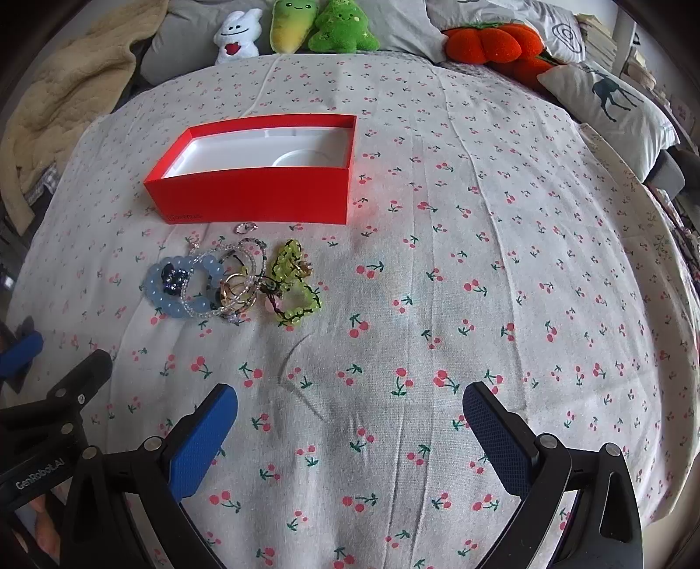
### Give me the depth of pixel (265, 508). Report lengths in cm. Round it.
11 centimeters

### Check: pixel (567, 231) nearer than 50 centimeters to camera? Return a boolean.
true

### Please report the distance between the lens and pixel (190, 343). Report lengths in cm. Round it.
16 centimeters

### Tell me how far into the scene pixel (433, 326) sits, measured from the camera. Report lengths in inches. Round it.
7 inches

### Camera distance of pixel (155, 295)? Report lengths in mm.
175 millimeters

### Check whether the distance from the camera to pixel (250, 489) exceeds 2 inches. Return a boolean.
true

